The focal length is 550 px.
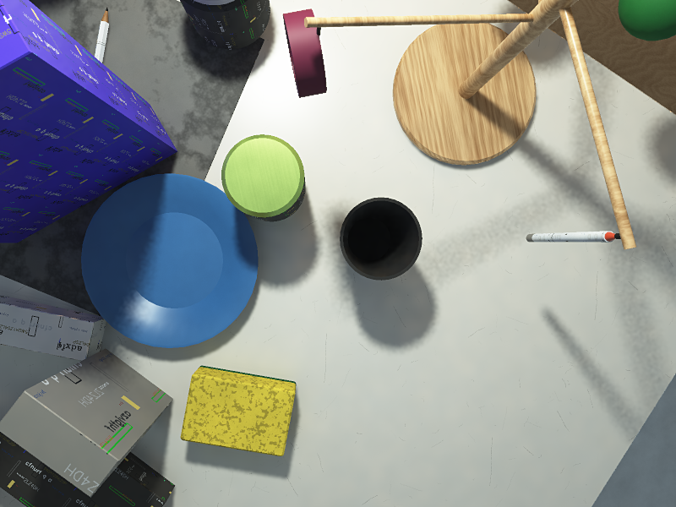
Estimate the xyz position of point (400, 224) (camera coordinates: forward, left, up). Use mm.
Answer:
(547, -62, 29)

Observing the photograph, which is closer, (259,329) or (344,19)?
(344,19)

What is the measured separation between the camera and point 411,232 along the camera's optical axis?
1.712ft

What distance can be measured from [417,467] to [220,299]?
0.29 meters

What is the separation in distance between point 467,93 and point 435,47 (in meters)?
0.06

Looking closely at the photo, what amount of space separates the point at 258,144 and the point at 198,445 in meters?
0.34

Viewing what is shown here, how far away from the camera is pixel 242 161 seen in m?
0.48

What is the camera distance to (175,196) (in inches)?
22.71

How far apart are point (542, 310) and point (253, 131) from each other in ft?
1.23

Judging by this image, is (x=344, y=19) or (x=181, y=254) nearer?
(x=344, y=19)

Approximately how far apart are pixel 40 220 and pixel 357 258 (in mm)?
323

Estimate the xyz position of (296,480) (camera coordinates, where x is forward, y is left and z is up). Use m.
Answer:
(0.604, 0.046, -0.250)

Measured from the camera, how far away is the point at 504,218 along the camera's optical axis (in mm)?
609

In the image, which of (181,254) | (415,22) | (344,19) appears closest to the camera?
(344,19)

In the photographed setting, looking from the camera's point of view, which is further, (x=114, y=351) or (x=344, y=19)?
(x=114, y=351)

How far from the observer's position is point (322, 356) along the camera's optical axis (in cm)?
60.2

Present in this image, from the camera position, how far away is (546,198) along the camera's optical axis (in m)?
0.61

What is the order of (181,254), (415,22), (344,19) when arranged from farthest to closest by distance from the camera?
(181,254), (415,22), (344,19)

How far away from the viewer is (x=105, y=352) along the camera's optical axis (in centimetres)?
57.9

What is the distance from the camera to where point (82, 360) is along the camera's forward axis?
0.55 meters

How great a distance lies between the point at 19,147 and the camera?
37.2 centimetres

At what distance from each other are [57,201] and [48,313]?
0.11 m

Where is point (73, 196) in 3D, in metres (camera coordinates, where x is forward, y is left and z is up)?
(0.536, 0.259, 0.056)
